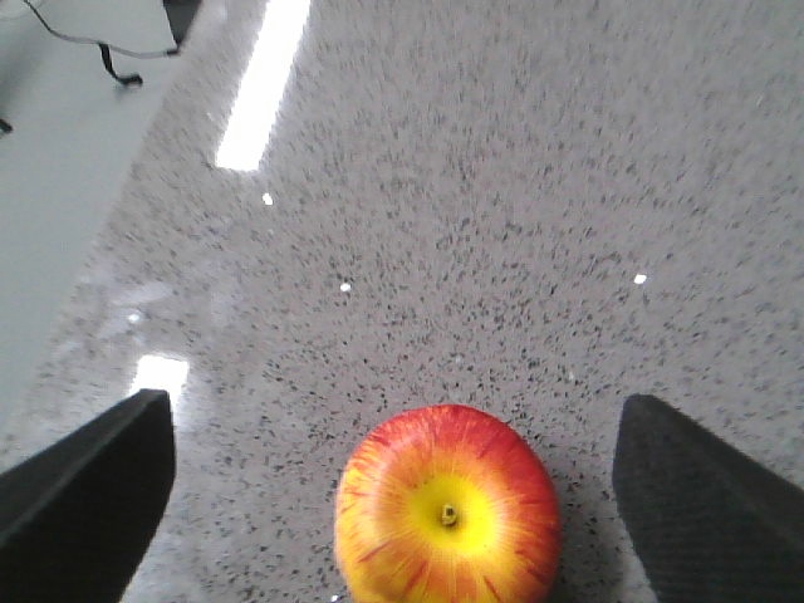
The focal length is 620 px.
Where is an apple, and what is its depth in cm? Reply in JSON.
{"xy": [447, 518], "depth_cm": 18.5}
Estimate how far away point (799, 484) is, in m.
0.243
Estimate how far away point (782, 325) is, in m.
0.277
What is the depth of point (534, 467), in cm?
19.4
